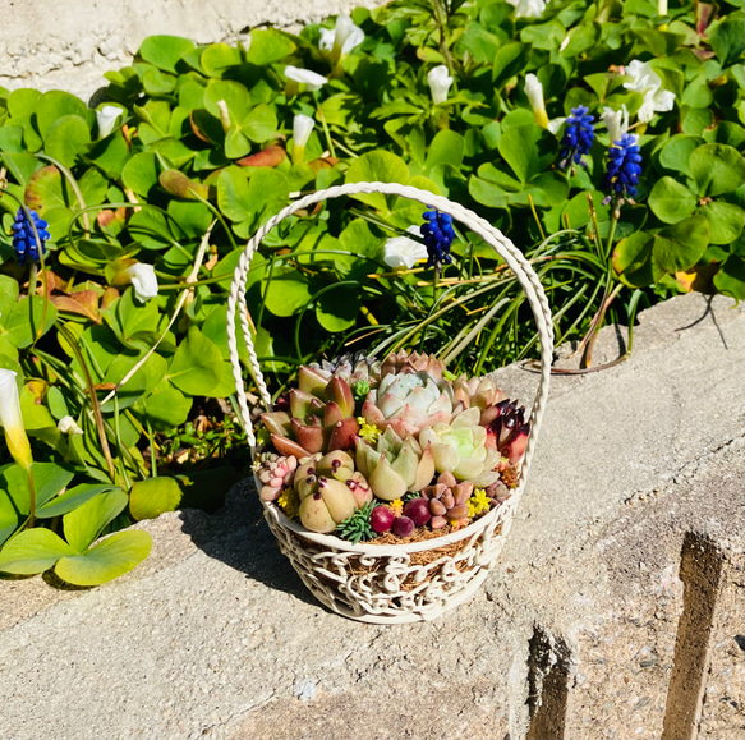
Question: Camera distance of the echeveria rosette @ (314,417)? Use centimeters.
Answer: 65.6 centimeters

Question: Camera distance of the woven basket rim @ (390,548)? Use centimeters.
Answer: 61.8 centimeters

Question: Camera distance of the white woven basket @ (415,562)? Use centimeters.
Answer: 63.5 centimeters

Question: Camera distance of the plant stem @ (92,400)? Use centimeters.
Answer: 75.9 centimeters

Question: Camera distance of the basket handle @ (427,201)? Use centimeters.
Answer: 59.5 centimeters

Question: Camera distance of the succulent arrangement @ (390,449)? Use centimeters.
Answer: 63.3 centimeters

